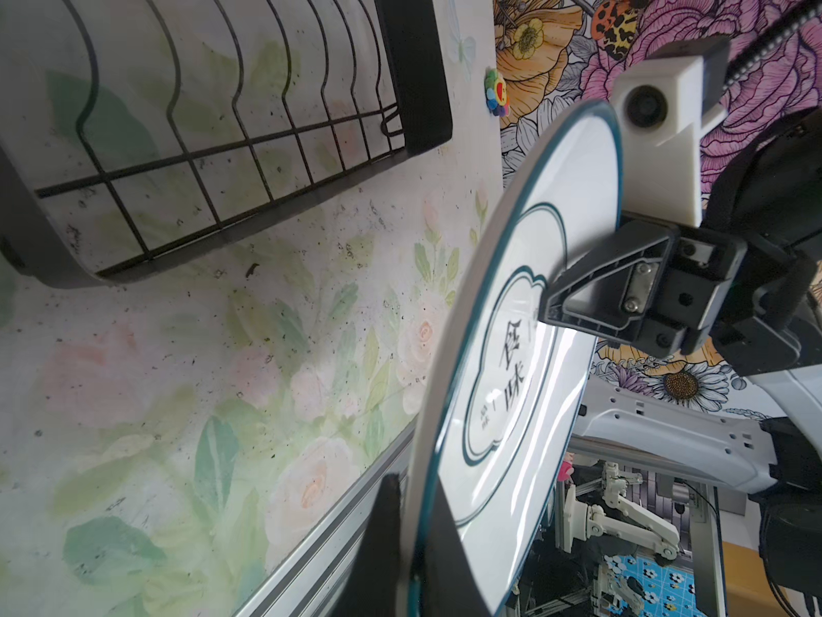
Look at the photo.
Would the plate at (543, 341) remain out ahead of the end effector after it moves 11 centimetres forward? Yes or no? No.
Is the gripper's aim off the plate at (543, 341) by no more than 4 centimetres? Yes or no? No.
